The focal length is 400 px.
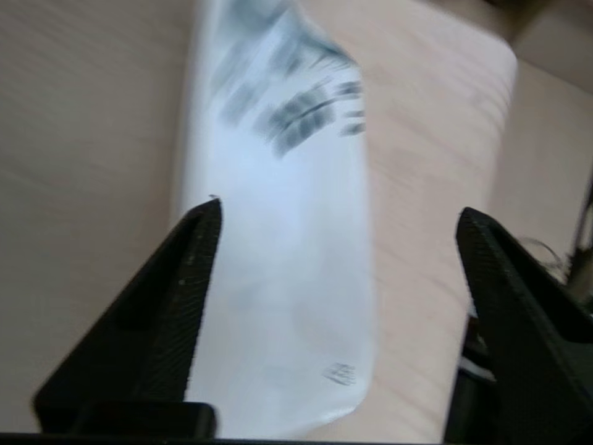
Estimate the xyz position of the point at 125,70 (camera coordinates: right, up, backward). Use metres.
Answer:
(-0.104, 0.093, -0.248)

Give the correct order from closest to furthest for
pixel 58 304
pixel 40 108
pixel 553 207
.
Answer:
pixel 58 304, pixel 40 108, pixel 553 207

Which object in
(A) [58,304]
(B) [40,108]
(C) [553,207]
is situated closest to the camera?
(A) [58,304]

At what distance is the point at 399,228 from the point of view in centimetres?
24.7

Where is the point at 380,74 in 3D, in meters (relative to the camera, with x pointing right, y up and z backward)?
(0.060, 0.105, -0.282)

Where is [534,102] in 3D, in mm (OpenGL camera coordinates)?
(789, 397, -1296)

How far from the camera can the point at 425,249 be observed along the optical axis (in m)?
0.246

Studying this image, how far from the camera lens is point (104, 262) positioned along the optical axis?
0.208 metres

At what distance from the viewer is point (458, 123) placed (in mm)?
282

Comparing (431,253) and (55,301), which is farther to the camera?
(431,253)

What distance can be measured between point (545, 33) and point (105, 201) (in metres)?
1.456

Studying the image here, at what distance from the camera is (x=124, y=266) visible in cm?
20.9

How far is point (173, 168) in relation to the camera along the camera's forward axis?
233mm

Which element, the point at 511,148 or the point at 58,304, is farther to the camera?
the point at 511,148

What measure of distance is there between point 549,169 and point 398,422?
1301 mm

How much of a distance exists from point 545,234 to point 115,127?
1.259 m

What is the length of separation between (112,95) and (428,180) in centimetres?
20.4

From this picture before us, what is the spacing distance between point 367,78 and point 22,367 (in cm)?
26.0

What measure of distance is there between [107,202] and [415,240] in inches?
7.09

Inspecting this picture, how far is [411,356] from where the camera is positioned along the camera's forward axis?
0.222 m

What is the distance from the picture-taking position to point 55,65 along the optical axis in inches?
9.45

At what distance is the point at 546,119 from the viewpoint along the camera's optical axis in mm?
1292

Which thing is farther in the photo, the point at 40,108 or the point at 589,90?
the point at 589,90
